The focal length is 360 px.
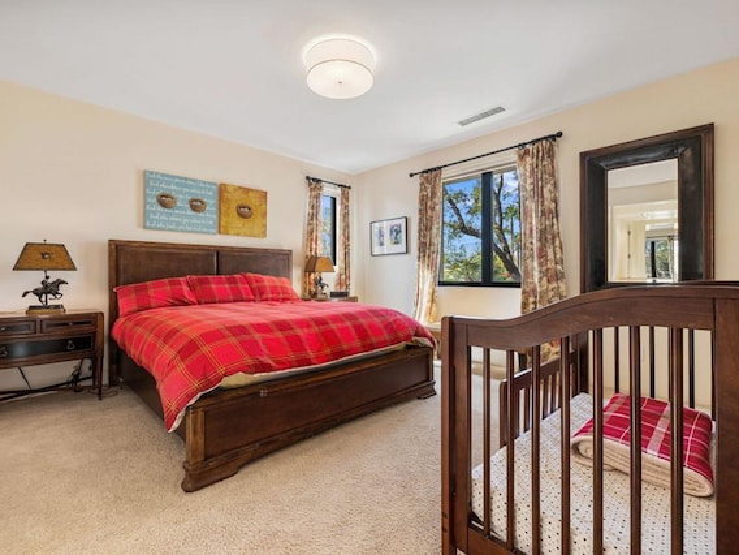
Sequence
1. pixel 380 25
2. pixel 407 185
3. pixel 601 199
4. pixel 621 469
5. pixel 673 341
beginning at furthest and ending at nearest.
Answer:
pixel 407 185
pixel 601 199
pixel 380 25
pixel 621 469
pixel 673 341

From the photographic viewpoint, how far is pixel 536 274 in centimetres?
355

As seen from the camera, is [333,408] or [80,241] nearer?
[333,408]

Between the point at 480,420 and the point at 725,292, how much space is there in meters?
2.06

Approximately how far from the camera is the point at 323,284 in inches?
195

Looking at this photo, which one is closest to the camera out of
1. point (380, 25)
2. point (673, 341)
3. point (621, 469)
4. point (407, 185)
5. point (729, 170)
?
point (673, 341)

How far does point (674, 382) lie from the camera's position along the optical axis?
0.80m

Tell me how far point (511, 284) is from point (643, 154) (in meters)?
1.57

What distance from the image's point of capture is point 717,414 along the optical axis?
729 mm

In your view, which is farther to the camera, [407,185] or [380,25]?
[407,185]

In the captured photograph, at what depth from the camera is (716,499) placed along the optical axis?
2.38 ft

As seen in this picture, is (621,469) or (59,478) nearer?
(621,469)

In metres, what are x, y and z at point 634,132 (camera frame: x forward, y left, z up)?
(3.13, -2.19, 1.20)

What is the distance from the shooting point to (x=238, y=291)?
12.0ft

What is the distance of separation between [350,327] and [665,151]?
2829 mm

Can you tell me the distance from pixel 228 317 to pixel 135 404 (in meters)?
1.24

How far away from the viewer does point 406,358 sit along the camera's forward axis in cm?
279

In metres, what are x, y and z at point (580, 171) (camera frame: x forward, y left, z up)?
(3.38, -1.90, 0.96)

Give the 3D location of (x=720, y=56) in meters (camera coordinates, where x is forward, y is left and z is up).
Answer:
(2.70, -2.48, 1.56)

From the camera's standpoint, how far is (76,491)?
65.7 inches

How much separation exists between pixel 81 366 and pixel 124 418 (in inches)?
40.6

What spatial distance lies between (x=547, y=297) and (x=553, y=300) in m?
0.07

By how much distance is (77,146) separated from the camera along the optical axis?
123 inches
